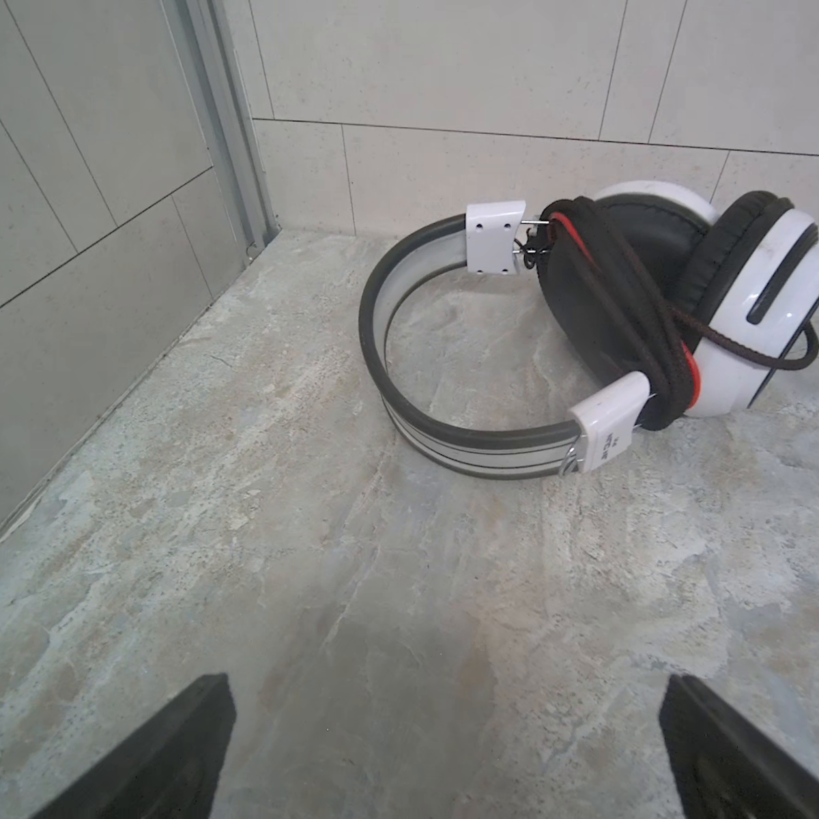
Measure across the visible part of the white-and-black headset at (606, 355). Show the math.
Actual size ~ 12.4 cm
Opposite edges: (581, 198), (621, 450)
Apparent size = sqrt((621 - 581)**2 + (450 - 198)**2) = 255 px
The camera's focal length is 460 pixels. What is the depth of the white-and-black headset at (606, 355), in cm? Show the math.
Distance = focal length * actual size / apparent size = 460 * 12.4 / 255 = 22.4 cm
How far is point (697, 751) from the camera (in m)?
0.080
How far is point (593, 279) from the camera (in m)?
0.220
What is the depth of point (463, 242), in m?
0.279
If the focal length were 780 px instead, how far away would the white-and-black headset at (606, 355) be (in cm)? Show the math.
Distance = focal length * actual size / apparent size = 780 * 12.4 / 255 = 37.9 cm
